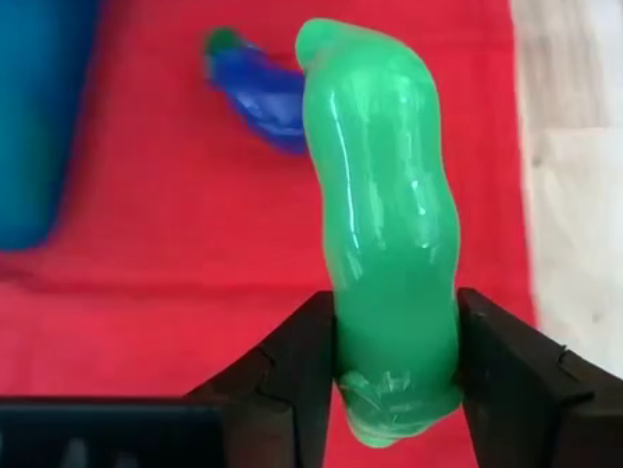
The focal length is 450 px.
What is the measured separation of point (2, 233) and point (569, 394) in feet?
0.692

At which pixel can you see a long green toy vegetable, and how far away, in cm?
(381, 301), 8.3 cm

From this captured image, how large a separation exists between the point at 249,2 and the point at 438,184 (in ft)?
0.585

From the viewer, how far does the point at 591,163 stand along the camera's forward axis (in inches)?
7.24

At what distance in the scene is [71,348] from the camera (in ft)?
0.636

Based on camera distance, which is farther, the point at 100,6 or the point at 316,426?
the point at 100,6

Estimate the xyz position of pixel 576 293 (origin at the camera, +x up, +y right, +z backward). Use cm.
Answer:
(-2.3, 10.5, -17.1)

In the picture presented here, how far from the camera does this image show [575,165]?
0.185m

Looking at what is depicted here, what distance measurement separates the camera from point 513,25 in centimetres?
19.8

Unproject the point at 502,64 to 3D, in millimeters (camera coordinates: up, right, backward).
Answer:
(75, 85, -195)

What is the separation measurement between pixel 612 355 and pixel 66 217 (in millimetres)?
238

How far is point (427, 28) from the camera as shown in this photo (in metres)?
0.203

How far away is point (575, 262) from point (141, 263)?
18.1 centimetres

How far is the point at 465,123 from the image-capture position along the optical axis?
0.193 m

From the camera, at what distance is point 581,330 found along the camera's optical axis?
167 millimetres

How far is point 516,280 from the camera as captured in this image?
176 millimetres

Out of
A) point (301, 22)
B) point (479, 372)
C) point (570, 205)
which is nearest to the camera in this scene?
point (479, 372)

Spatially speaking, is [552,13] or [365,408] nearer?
[365,408]
